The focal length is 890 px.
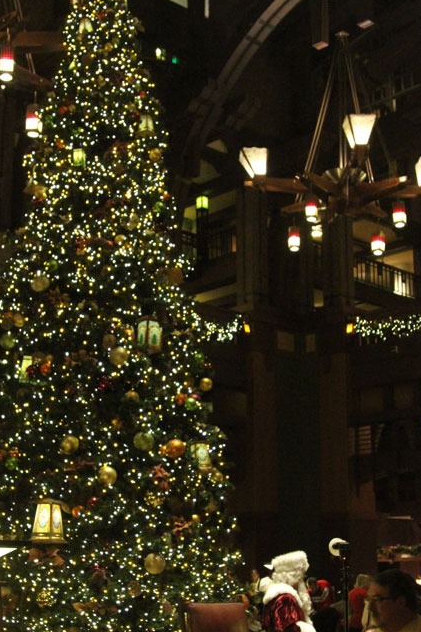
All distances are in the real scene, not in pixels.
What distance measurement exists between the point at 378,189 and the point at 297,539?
8.18 meters

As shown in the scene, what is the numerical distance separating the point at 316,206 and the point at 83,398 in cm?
395

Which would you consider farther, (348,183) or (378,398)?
(378,398)

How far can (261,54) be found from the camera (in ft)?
56.7

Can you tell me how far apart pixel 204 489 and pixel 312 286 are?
10.3 m

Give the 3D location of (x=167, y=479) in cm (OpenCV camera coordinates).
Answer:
(-33, 127, 686)

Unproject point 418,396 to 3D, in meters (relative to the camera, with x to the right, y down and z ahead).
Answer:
(3.52, 1.36, 14.94)

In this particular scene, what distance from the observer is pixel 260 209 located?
1712 centimetres

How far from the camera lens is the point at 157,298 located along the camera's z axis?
7.42 metres

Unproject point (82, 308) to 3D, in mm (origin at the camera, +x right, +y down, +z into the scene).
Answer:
(-1018, -58, 7108)

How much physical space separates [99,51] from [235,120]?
8.22 m

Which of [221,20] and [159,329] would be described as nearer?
[159,329]

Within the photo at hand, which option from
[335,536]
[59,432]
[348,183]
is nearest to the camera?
[59,432]

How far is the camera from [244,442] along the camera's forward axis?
15.8 metres

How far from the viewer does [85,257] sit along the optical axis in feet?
23.9

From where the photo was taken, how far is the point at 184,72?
1543cm

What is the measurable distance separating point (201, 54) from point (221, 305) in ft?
19.3

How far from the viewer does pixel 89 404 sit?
271 inches

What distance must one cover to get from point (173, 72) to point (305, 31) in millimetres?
3521

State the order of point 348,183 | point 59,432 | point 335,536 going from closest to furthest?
point 59,432 < point 348,183 < point 335,536

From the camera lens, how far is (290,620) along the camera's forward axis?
4.73 meters

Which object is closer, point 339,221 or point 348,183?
point 348,183

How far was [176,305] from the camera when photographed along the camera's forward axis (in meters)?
7.57
